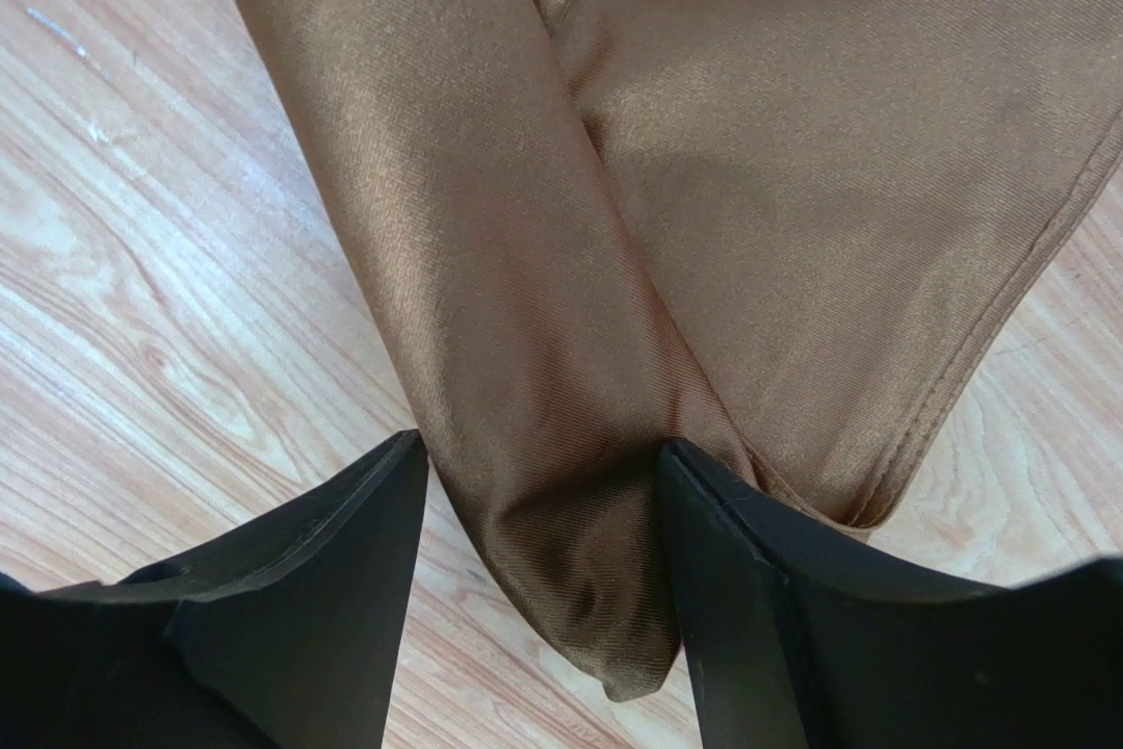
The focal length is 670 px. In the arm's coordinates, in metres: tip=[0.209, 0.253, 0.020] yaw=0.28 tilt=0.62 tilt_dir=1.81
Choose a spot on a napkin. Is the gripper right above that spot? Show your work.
Napkin: pixel (765, 202)
Where the gripper would land: (543, 449)
Gap right in the image: about 0.047 m
Gap up in the image: about 0.053 m
Image right, in the arm's axes = (cos(yaw), sin(yaw)) = (cos(0.28), sin(0.28)) = (0.961, 0.276)
Image up, in the arm's axes = (-sin(yaw), cos(yaw)) = (-0.276, 0.961)
Move = gap right * image right + gap up * image up = 0.047 * (0.961, 0.276) + 0.053 * (-0.276, 0.961) = (0.031, 0.064) m
Target = tip + move = (0.209, 0.253) + (0.031, 0.064) = (0.240, 0.317) m
Length of the move = sqrt(0.031^2 + 0.064^2) = 0.071 m
Lined up (within 0.02 m)? 0.071 >= 0.02, so no
